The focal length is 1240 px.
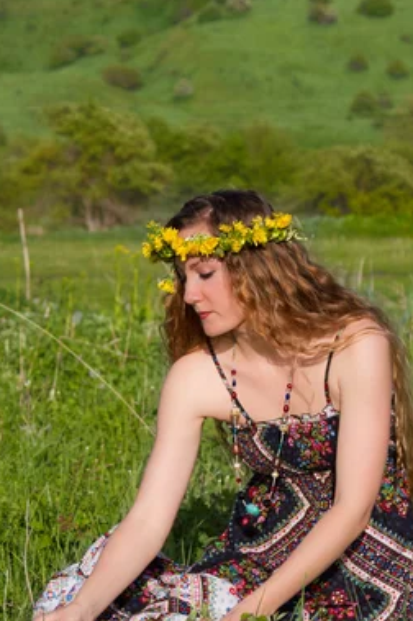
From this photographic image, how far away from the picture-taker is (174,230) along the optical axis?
10.1 ft

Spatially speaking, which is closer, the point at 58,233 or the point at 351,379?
the point at 351,379

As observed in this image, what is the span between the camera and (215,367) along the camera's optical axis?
3218 mm

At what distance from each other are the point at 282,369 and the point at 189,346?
29 cm

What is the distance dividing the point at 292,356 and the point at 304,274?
0.21 metres

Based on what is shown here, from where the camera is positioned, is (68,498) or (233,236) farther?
(68,498)

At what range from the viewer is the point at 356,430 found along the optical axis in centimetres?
293

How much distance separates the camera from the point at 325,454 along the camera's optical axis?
312 centimetres

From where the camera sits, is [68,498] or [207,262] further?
[68,498]

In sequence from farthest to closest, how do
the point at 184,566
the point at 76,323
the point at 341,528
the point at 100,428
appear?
the point at 76,323, the point at 100,428, the point at 184,566, the point at 341,528

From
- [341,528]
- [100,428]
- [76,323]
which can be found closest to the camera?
[341,528]

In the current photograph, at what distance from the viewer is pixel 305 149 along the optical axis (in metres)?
64.4

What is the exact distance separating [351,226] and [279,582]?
24.0 metres

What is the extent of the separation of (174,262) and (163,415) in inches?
15.5

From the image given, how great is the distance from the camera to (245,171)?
200 ft

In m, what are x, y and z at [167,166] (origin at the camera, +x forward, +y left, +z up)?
(55.54, 1.73, 6.46)

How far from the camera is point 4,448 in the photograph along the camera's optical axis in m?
4.72

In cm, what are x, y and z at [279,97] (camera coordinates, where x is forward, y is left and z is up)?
(7677, -452, 1321)

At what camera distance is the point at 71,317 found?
682 cm

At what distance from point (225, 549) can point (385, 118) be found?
232ft

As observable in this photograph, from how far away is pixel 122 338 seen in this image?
6736 mm

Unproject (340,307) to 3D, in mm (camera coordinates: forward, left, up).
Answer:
(3102, -334, 8)

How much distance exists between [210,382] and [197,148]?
57317mm
